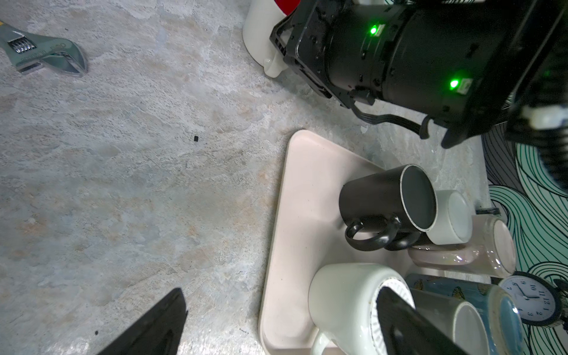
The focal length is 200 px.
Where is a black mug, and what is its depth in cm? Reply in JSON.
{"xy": [387, 202], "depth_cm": 24.0}
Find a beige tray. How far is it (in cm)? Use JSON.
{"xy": [310, 244], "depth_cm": 27.0}
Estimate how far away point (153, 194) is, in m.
0.198
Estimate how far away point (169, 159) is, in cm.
21.1
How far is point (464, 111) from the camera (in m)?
0.116
